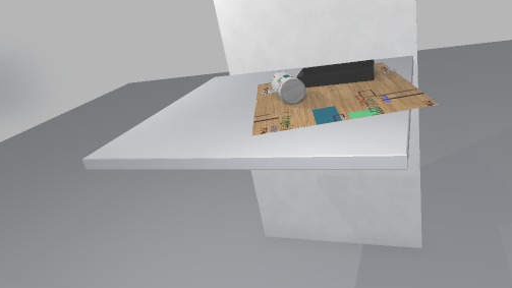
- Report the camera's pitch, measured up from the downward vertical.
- 68 deg.
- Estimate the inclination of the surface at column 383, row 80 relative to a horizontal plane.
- 0 deg.
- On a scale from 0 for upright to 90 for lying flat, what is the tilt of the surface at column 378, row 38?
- 0 deg.
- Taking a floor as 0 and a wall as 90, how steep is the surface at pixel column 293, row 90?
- 90 deg.
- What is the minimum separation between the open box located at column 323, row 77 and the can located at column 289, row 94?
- 3.0 cm.
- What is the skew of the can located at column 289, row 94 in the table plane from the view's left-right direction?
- 79 deg.
